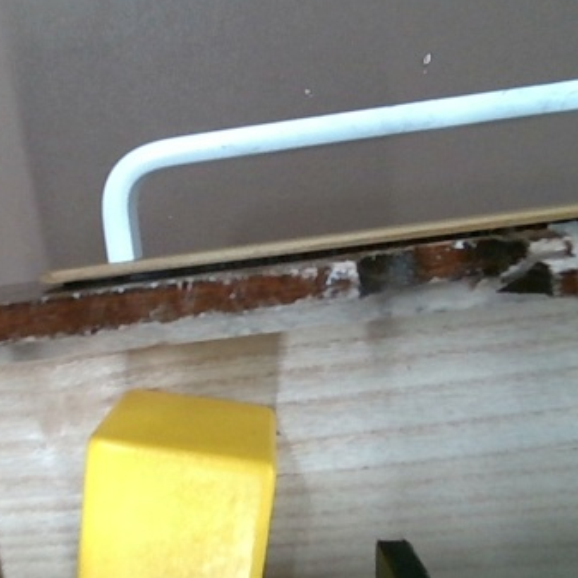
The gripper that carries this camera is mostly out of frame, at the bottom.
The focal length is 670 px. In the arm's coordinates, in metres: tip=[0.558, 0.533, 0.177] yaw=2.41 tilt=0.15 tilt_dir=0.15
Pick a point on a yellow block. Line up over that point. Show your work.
Yellow block: at (180, 465)
Going straight down, the gripper lands at: (186, 537)
Gap right in the image ~ -0.001 m
Gap up in the image ~ 0.019 m
Image right, in the arm's axes = (cos(yaw), sin(yaw)) = (cos(2.41), sin(2.41)) = (-0.744, 0.668)
Image up, in the arm's axes = (-sin(yaw), cos(yaw)) = (-0.668, -0.744)
Move = gap right * image right + gap up * image up = -0.001 * (-0.744, 0.668) + 0.019 * (-0.668, -0.744) = (-0.012, -0.015) m
Target = tip + move = (0.558, 0.533) + (-0.012, -0.015) = (0.546, 0.518) m
Distance to move = sqrt((-0.012)**2 + (-0.015)**2) = 0.019 m
Lined up before the move (within 0.02 m)? 0.019 < 0.02, so yes
